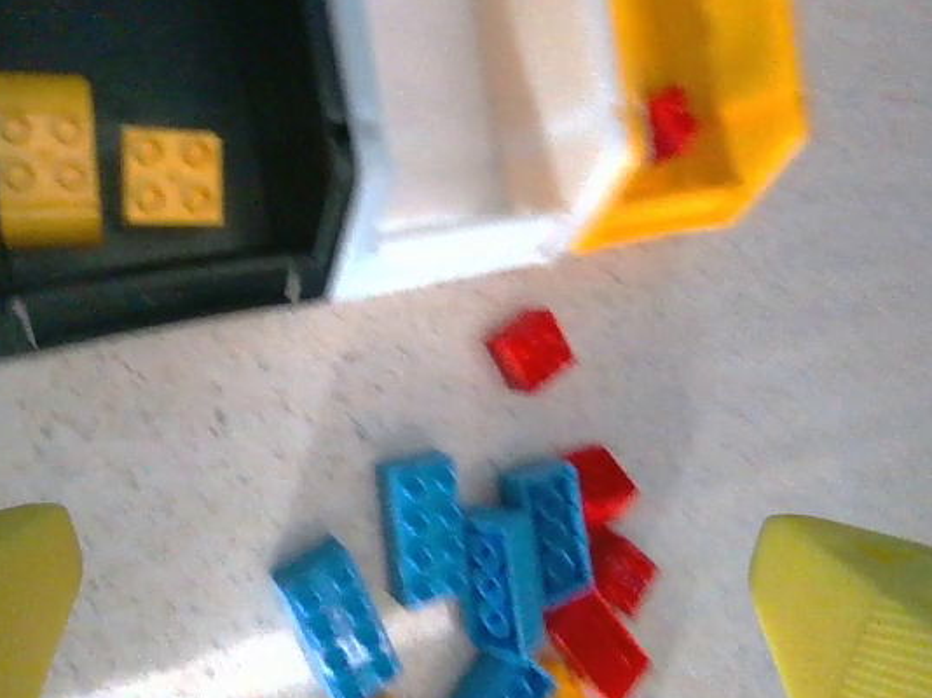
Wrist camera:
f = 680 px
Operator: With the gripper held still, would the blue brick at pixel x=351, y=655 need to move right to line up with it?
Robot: Yes
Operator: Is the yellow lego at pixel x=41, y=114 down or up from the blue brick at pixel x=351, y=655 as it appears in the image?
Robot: up
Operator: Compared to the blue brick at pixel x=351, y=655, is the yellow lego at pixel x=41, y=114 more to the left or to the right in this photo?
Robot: left
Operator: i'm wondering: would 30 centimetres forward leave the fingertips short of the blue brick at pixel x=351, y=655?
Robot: No
